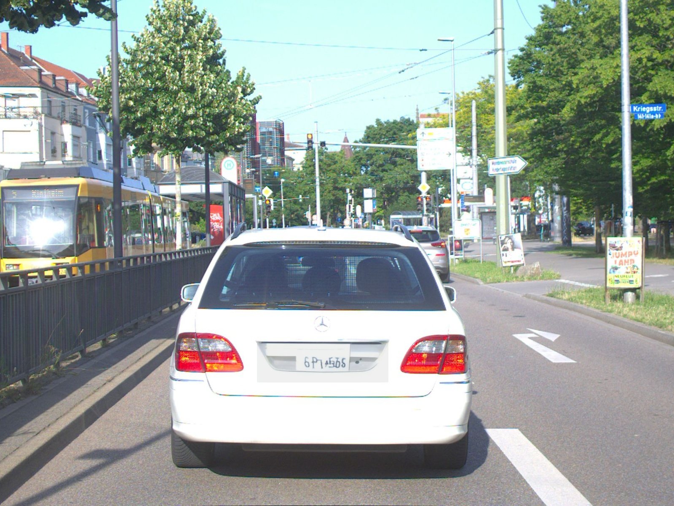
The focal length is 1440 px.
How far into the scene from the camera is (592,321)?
22.5 metres

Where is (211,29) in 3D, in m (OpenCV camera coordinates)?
(-2.55, -4.51, 29.29)

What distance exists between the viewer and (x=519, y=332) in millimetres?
20012

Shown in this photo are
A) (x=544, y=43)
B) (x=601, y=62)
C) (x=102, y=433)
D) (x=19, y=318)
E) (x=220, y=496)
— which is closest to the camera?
(x=220, y=496)

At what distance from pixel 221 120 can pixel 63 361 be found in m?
16.6

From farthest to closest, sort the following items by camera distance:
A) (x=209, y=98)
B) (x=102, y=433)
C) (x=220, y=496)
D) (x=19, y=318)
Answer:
(x=209, y=98), (x=19, y=318), (x=102, y=433), (x=220, y=496)

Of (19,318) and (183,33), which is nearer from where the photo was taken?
(19,318)

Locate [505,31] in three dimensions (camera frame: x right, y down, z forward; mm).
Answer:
(5542, -7202, 47481)

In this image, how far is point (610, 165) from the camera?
2122 inches

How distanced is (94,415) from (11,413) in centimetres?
59

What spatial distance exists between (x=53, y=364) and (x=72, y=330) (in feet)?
5.59

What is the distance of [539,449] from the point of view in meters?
9.85

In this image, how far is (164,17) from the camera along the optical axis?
96.0 ft

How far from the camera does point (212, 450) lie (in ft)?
24.7

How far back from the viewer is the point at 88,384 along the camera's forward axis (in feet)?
40.3

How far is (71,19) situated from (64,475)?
428 centimetres

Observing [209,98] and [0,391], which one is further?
[209,98]

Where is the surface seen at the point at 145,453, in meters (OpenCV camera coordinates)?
(-1.26, 1.31, 9.49)

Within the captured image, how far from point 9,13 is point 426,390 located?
6.07 m

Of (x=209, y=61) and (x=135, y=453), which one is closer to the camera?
(x=135, y=453)

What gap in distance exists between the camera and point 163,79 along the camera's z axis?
28903 millimetres

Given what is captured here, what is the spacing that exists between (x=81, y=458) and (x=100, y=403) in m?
1.89

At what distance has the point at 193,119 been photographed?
93.9ft
